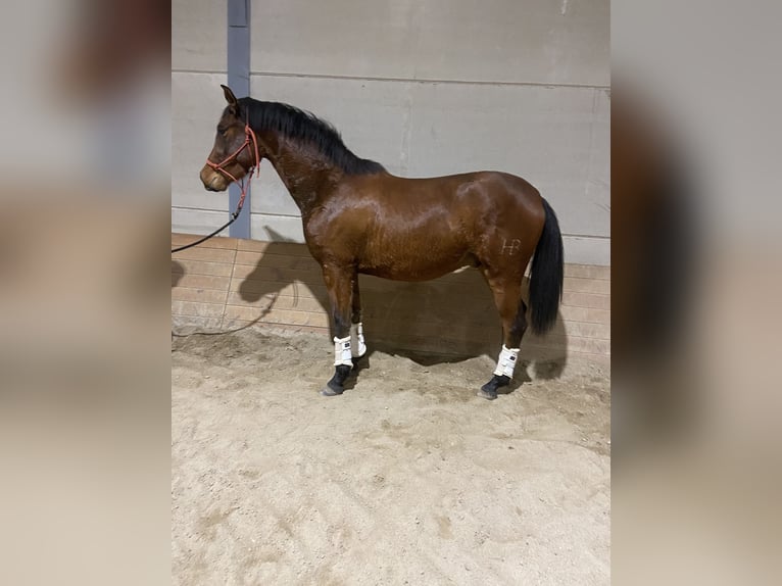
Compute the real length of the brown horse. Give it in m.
1.98
